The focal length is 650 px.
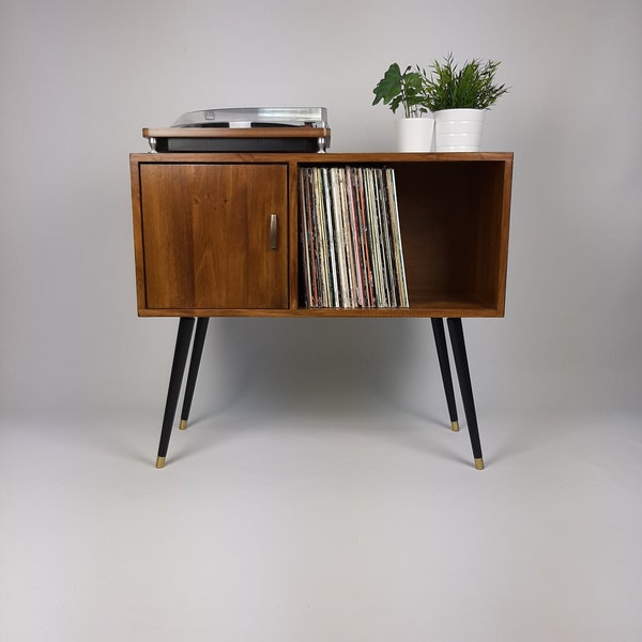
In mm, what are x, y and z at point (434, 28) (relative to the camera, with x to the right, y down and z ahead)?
(334, -858, 1895)

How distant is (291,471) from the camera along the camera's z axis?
1528 millimetres

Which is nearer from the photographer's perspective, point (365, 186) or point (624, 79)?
point (365, 186)

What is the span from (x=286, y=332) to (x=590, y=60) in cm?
122

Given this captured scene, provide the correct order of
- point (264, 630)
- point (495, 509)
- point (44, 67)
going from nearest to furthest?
point (264, 630)
point (495, 509)
point (44, 67)

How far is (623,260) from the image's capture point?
2.03m

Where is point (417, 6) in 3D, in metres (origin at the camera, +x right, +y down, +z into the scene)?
(0.28, -0.92, 1.89)

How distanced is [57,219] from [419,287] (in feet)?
3.66

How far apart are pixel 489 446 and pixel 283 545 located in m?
0.72

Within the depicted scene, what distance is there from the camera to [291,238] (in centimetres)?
142

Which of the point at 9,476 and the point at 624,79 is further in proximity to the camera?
the point at 624,79

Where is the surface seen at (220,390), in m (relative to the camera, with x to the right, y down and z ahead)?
(-0.32, 0.22, 2.07)

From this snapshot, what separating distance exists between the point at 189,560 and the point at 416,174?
1.14 meters

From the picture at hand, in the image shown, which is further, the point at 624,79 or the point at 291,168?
the point at 624,79

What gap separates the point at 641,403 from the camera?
2006mm

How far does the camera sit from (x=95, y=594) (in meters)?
1.04

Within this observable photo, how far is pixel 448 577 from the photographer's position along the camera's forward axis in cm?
109

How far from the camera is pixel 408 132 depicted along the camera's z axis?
1473 millimetres

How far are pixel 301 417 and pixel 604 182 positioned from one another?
3.83ft

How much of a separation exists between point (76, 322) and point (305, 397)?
76 cm

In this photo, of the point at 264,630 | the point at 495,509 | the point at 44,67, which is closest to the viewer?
the point at 264,630

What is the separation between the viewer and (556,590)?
105 centimetres

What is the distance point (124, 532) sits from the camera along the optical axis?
124 centimetres
